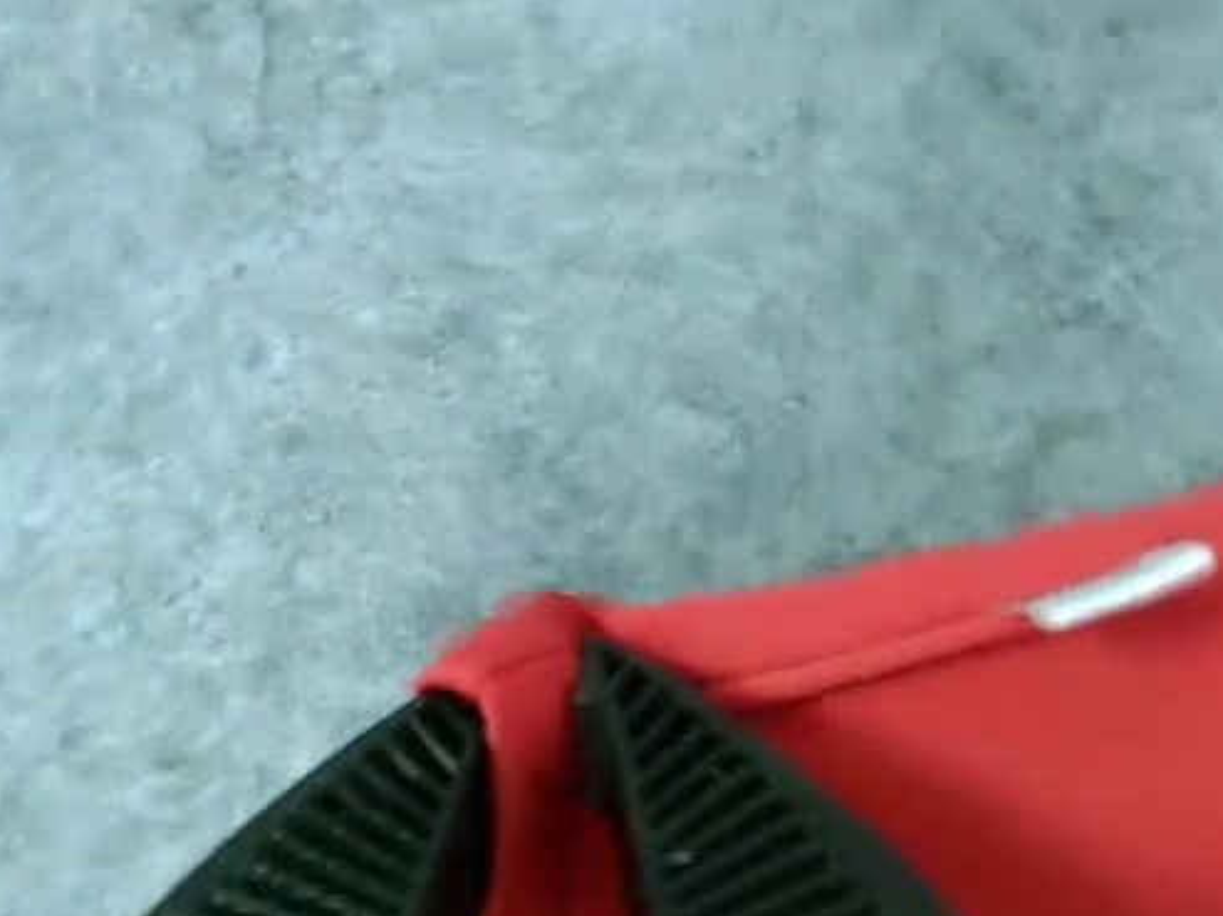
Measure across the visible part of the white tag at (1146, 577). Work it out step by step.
True size ≈ 1.7 cm
Edge pixels: (1036, 624), (1214, 549)
Size in pixels = sqrt((1214 - 1036)^2 + (624 - 549)^2) = 193 px
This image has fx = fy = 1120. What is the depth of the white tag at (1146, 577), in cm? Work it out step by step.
Distance from the camera = focal length * true size / size in pixels = 1120 * 1.7 / 193 = 9.9 cm
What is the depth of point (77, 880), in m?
0.119
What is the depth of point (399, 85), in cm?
12.7
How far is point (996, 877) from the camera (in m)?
0.101
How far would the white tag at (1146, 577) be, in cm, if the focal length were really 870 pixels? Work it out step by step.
Distance from the camera = focal length * true size / size in pixels = 870 * 1.7 / 193 = 7.7 cm
